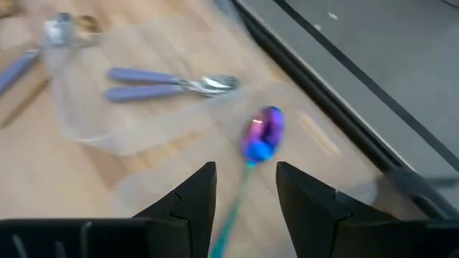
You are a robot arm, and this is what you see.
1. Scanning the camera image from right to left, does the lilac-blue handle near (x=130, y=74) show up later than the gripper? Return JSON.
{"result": "yes"}
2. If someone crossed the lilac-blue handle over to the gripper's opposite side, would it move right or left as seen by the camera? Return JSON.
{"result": "right"}
